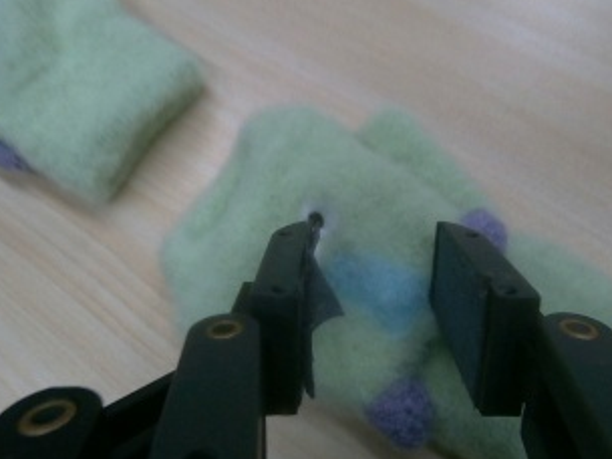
Along the optical axis, what's the offset from the flat green sock @ x=381, y=288 to the spot at x=292, y=47 in mm?
=> The spot at x=292, y=47 is farther by 67 mm.
I'd like to know the distance between the spot at x=79, y=166 and the flat green sock @ x=381, y=288. Give it in mm.
=> Best guess: 106 mm.
How far into the scene is the spot at x=39, y=202, counting from the camera in mm?
=> Around 153 mm.
Q: distance between the spot at x=39, y=202 and the spot at x=292, y=47 in mm?
=> I'd say 104 mm.
How much distance separates the camera from the spot at x=107, y=351 in mm?
=> I'd say 131 mm.
Depth-wise, the spot at x=79, y=166 or the spot at x=411, y=329: which comes first?
=> That's the spot at x=411, y=329.
Tell me how far it is between the spot at x=107, y=351 and the spot at x=129, y=55. Give it in mm.
=> roughly 101 mm
Checking: how far is the spot at x=411, y=89 from my camera right now in mm?
=> About 150 mm.
